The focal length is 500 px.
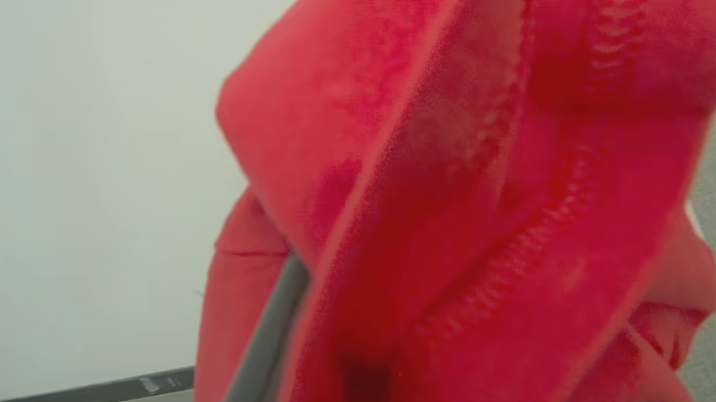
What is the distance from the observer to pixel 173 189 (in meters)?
0.644

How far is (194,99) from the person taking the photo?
0.566 meters

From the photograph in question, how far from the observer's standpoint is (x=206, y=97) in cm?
56.0

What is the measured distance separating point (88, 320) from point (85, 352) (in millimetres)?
82

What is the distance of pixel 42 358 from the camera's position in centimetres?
87.3

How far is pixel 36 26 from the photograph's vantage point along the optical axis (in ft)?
1.727

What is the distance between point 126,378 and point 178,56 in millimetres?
608

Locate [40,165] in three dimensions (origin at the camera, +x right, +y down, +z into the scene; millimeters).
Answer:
(-412, -45, 641)

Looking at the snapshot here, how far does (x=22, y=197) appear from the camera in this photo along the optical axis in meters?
0.675

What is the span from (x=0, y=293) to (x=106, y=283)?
196mm

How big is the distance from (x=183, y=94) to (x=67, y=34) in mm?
139

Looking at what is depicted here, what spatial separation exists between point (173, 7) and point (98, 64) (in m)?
0.121

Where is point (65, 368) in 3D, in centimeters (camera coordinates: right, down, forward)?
(-50.4, 29.0, 88.4)

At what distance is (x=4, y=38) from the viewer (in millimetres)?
538

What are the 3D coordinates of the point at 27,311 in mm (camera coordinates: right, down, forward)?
(-529, 178, 809)

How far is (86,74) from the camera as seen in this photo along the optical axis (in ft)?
1.836

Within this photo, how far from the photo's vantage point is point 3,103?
59.1 centimetres

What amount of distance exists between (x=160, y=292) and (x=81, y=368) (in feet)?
0.886
